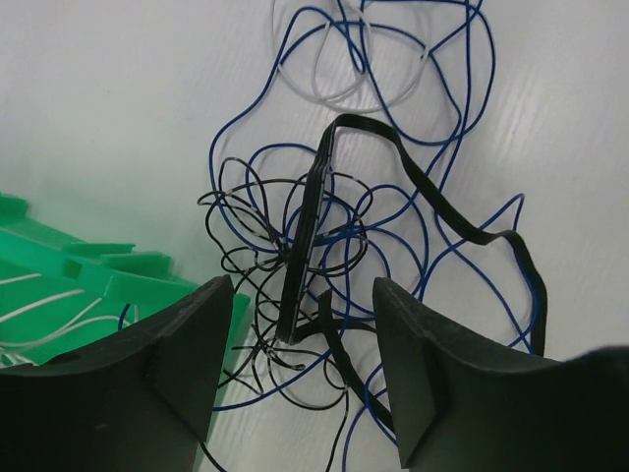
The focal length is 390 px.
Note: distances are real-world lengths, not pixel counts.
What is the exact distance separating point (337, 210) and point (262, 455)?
5.58 inches

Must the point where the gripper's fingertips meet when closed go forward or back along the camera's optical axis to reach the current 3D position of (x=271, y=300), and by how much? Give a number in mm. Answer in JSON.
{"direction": "forward", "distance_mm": 60}

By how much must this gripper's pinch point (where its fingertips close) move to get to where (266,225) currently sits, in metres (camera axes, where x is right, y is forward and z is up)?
(-0.021, 0.057, 0.025)

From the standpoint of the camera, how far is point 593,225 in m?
0.203

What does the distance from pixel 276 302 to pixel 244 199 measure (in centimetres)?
5.9

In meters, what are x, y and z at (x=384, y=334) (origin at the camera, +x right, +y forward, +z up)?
(0.021, 0.122, -0.030)

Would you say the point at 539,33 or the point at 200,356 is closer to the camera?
the point at 200,356

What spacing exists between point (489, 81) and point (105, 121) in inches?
8.37

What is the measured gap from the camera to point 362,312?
0.209 m

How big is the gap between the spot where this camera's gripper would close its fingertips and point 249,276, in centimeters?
7.0

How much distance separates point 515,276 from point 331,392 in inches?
4.63

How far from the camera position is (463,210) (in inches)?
8.11

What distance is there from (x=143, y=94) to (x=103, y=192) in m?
0.059

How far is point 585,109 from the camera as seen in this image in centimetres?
20.3

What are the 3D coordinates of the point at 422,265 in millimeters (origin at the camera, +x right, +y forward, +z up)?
(56, 207, -13)

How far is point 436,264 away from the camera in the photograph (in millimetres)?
207

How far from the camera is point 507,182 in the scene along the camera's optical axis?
20.5 cm

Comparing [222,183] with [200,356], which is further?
[222,183]

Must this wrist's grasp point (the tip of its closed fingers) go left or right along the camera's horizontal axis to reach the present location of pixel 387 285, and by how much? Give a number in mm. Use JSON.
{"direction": "right", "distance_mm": 29}

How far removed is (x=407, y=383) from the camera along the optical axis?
91 millimetres

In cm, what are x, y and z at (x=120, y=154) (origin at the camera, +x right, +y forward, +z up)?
(-11.1, 21.5, 4.9)

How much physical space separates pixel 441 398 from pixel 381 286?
0.064m

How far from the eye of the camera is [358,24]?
20.7cm

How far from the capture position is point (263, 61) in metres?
0.210

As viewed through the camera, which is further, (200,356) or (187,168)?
(187,168)
